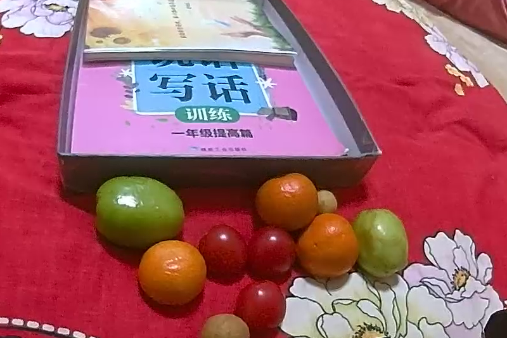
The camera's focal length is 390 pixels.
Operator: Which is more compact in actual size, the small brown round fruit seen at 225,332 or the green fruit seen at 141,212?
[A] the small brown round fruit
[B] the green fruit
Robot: [A]
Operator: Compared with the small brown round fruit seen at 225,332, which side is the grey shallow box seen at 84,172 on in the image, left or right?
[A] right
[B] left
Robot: [B]
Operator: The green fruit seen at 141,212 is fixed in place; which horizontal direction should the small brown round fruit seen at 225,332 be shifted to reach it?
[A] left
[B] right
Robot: [A]
